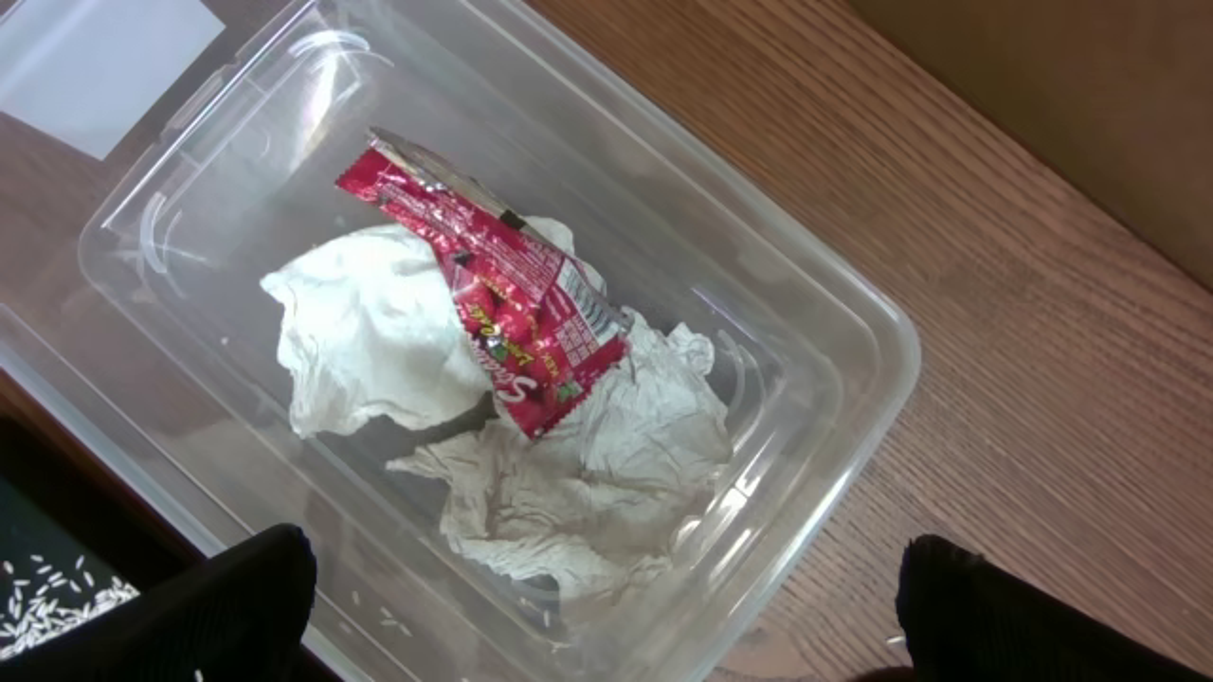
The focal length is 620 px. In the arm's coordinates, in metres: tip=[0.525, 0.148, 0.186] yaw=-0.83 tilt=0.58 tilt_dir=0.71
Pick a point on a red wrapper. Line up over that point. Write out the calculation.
Red wrapper: pixel (541, 323)
Where the gripper would land: (599, 471)
Offset right in the image ≈ -0.023 m
Offset up in the image ≈ 0.061 m
Image right, in the arm's axes = (cos(yaw), sin(yaw)) = (cos(-0.83), sin(-0.83)) = (0.675, -0.738)
Image up, in the arm's axes = (-sin(yaw), cos(yaw)) = (0.738, 0.675)
Move = offset right × image right + offset up × image up = -0.023 × (0.675, -0.738) + 0.061 × (0.738, 0.675) = (0.029, 0.058) m
New position = tip + move = (0.525, 0.148) + (0.029, 0.058) = (0.554, 0.206) m
Distance to move = √(0.029² + 0.058²) = 0.065 m
Lined up already (within 0.02 m)? 0.065 ≥ 0.02, so no
